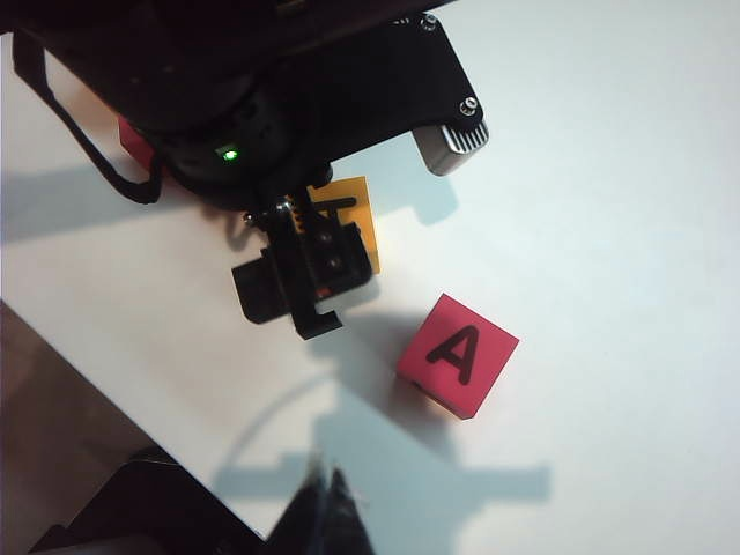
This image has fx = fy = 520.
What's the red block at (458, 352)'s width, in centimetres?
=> about 4.9 cm
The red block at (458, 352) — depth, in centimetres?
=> about 29.3 cm
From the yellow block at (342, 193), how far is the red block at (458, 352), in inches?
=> about 4.6 in
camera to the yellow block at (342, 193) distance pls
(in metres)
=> about 0.321 m
